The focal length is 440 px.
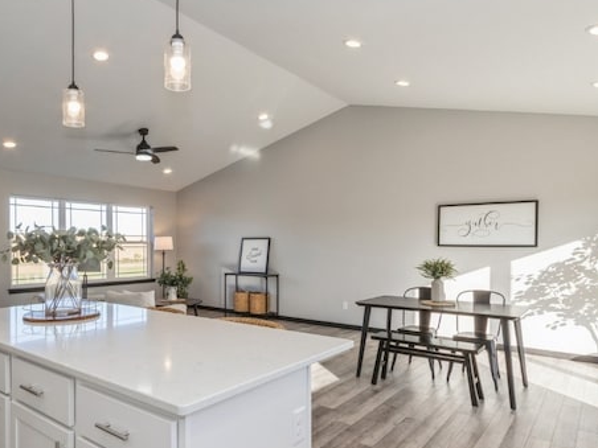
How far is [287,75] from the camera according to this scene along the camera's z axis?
530 cm

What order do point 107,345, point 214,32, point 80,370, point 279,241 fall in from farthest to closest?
point 279,241 → point 214,32 → point 107,345 → point 80,370

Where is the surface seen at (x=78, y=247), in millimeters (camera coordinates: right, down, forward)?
(-1146, 123, 2192)

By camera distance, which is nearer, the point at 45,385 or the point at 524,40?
the point at 45,385

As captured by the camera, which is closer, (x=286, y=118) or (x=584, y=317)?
(x=584, y=317)

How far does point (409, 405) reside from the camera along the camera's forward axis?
3.57 meters

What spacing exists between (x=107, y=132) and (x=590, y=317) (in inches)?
237

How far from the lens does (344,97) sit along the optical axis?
588cm

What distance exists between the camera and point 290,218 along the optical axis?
7197 millimetres

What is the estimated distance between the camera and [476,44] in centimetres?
329

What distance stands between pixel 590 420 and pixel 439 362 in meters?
1.36

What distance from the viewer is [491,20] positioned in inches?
113

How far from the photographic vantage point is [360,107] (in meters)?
6.53

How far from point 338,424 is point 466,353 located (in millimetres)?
1278

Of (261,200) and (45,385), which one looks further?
(261,200)

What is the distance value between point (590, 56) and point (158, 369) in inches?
133

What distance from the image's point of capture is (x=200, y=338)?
1862 millimetres

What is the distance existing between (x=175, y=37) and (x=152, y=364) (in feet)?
4.74

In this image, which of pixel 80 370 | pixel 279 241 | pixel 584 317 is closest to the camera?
pixel 80 370

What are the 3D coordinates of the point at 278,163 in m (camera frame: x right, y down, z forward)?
(-0.36, -1.00, 7.35)

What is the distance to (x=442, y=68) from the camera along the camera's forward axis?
400 cm

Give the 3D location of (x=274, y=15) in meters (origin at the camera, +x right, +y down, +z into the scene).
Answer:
(-0.20, -1.59, 3.44)

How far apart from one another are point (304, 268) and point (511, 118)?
3.43 metres
